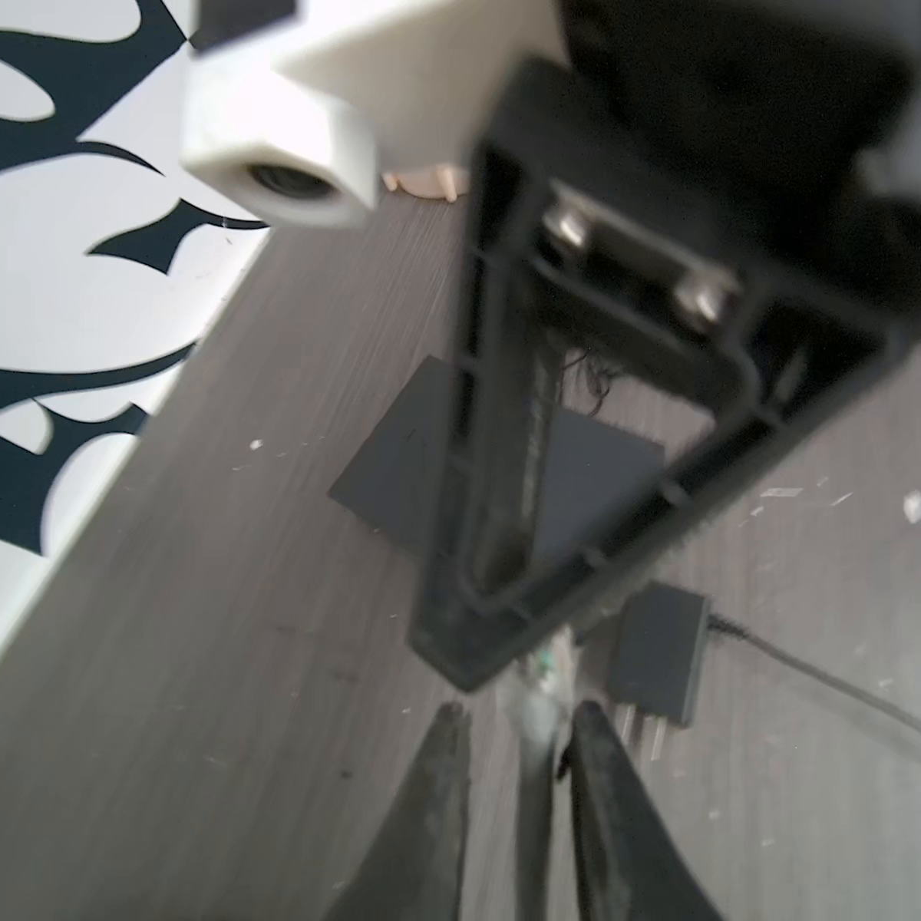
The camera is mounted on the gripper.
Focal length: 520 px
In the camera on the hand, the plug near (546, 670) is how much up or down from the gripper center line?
1.1 cm up.
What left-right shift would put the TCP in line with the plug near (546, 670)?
0.6 cm to the right.
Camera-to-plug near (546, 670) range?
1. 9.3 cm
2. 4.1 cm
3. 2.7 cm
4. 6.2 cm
1
